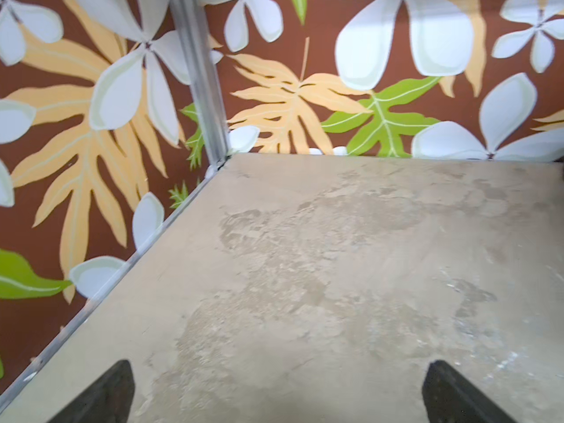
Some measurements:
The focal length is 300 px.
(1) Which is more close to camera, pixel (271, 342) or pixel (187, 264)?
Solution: Going with pixel (271, 342).
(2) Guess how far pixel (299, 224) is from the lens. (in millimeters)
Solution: Around 369 mm.
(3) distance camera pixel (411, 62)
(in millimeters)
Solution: Its depth is about 434 mm.
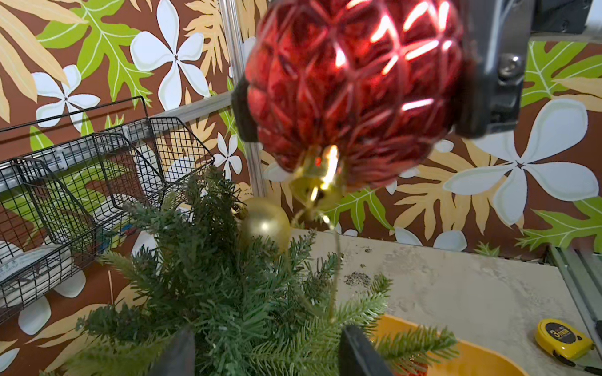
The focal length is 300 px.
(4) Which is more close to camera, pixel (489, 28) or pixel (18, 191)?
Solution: Going with pixel (489, 28).
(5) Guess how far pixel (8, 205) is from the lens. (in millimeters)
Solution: Around 369 mm.
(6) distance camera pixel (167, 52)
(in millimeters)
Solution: Its depth is about 604 mm.
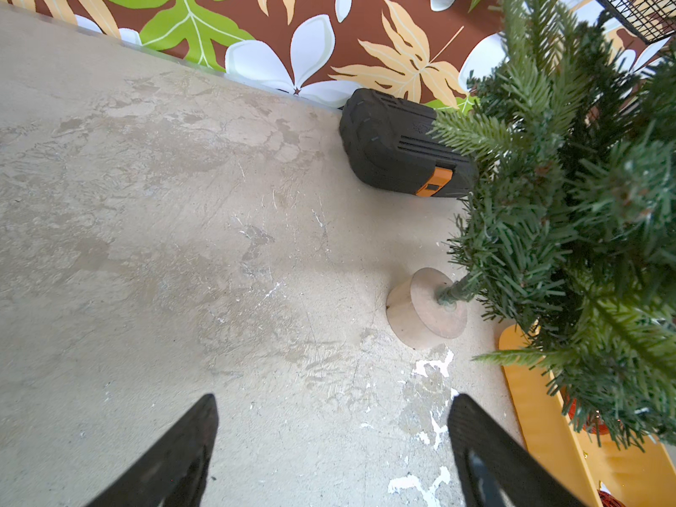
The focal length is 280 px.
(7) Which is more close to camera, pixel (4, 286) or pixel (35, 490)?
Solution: Going with pixel (35, 490).
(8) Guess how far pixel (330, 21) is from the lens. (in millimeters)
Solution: Around 408 mm.
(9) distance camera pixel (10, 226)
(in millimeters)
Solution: Its depth is about 221 mm.
